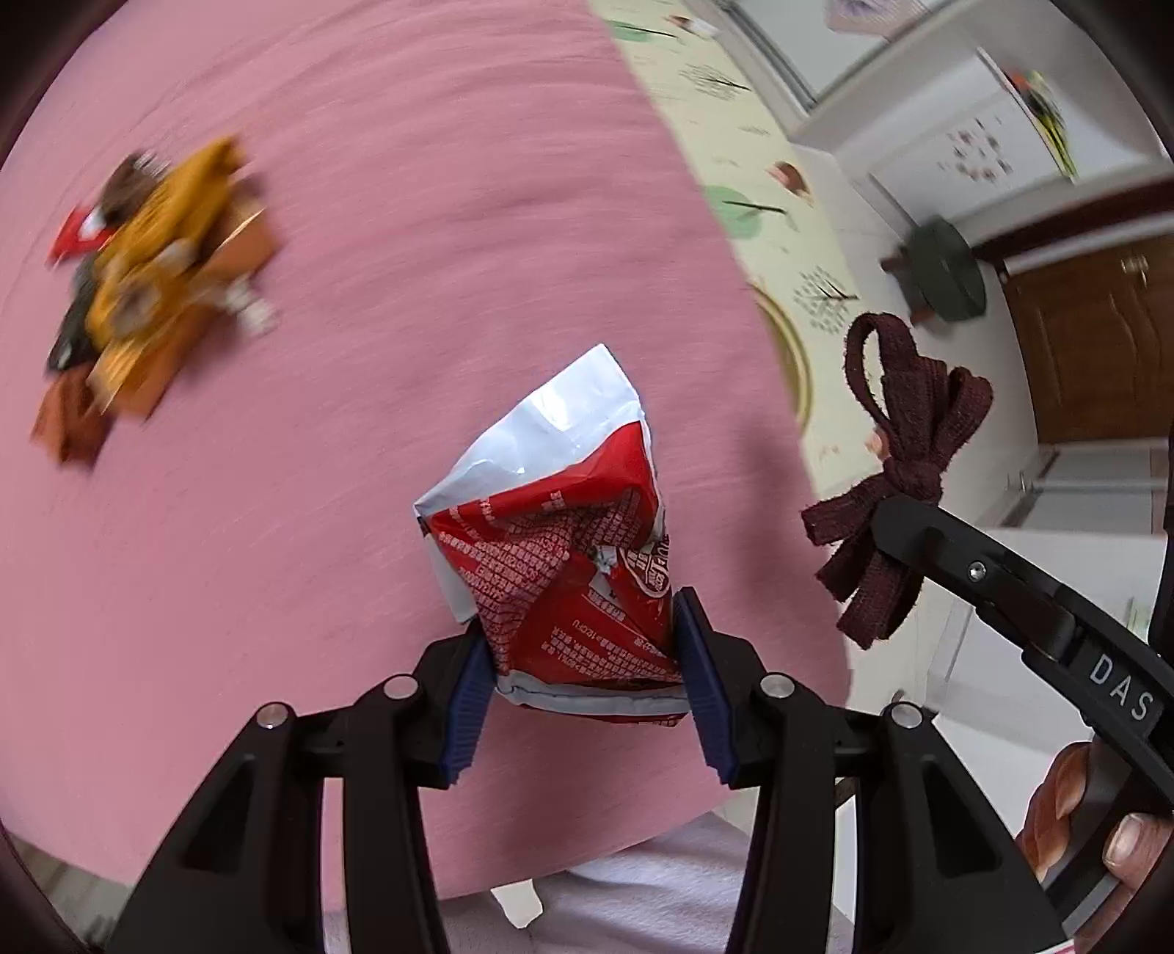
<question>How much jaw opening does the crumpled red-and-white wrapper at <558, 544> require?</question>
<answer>0.054 metres</answer>
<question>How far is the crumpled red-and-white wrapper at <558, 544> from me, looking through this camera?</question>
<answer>0.096 metres</answer>
